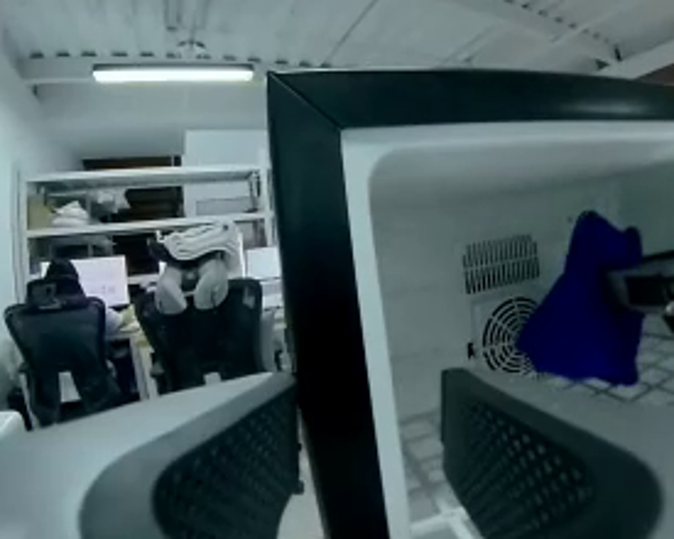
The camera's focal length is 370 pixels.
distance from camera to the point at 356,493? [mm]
Roughly 118 millimetres.

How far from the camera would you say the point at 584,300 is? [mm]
Roughly 243 millimetres.

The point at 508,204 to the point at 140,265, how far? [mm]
Roughly 3450 millimetres.

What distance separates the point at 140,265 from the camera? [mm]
Roughly 3197 millimetres.

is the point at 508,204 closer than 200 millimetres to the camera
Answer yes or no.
No.

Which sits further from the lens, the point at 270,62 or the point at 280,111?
The point at 270,62.

